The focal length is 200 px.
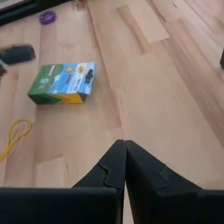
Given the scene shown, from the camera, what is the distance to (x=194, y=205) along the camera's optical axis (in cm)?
3.7

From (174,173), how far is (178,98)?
247 mm

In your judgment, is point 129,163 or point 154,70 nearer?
point 129,163

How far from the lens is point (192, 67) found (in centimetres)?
32.8

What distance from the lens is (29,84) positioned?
0.403m

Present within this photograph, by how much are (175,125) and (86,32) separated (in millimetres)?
313

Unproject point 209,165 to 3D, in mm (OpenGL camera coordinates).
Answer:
(113, -62, -234)

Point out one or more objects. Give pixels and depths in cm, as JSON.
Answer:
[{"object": "green box", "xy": [62, 83], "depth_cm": 34.0}]

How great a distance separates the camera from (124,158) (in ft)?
0.267

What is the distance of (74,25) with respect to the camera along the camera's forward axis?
0.496 metres

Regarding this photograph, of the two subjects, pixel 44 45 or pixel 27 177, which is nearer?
pixel 27 177

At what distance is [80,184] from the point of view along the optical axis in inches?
2.42

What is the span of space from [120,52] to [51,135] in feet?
0.669

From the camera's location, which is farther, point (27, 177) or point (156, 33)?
point (156, 33)

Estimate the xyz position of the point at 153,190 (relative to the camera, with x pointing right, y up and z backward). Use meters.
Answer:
(0.012, -0.023, -0.059)

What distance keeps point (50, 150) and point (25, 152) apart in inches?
1.71

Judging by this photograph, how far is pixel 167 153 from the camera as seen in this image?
254 mm

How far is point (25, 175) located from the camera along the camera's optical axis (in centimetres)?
28.4
